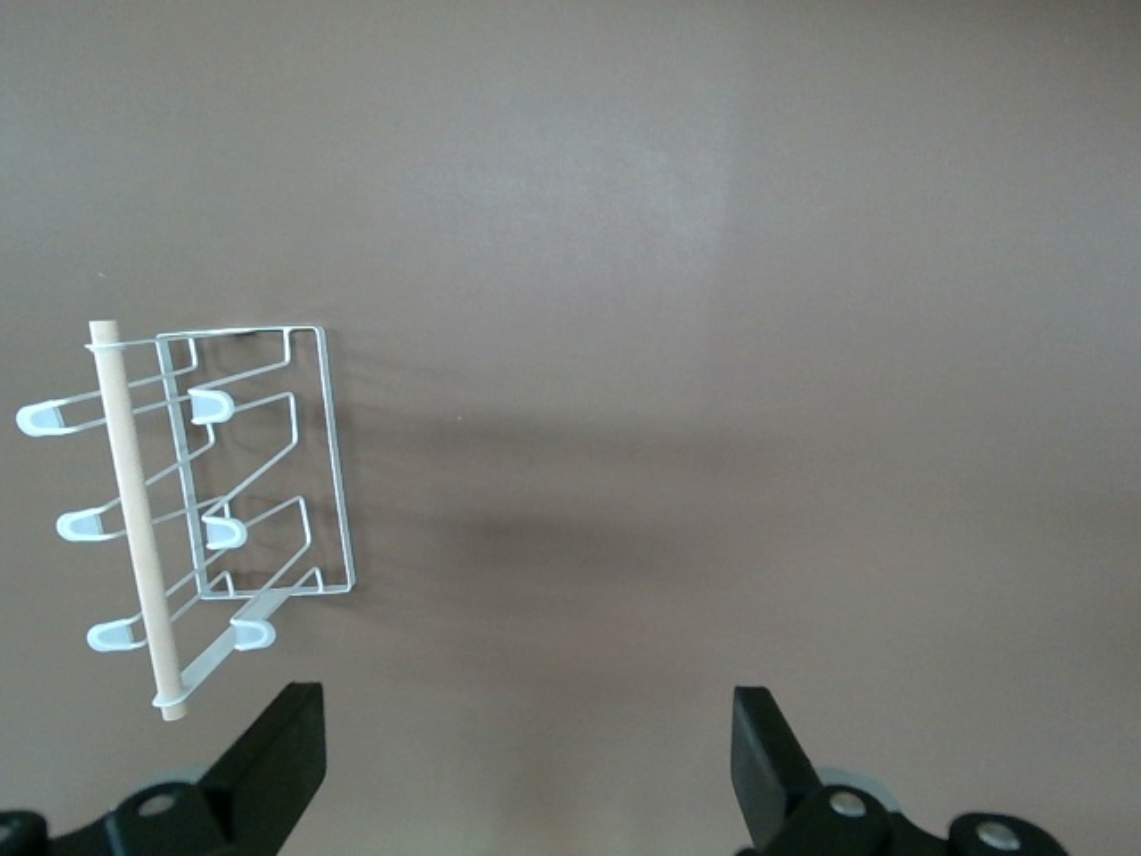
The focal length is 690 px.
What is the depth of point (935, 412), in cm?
56.9
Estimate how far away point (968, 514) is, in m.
0.59
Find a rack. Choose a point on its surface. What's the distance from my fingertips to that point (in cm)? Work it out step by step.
Where the fingertips would meet: at (532, 697), depth: about 16.4 cm
Rack: at (271, 544), depth: about 59.6 cm
Forward = object depth - fingertip depth = 59.6 - 16.4 = 43.2 cm
Right of the fingertips: about -25.3 cm
Down from the fingertips: about 3.2 cm
Straight-line distance = sqrt(forward^2 + right^2 + down^2) = sqrt(43.2^2 + (-25.3)^2 + 3.2^2) = 50.2 cm
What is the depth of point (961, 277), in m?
0.55
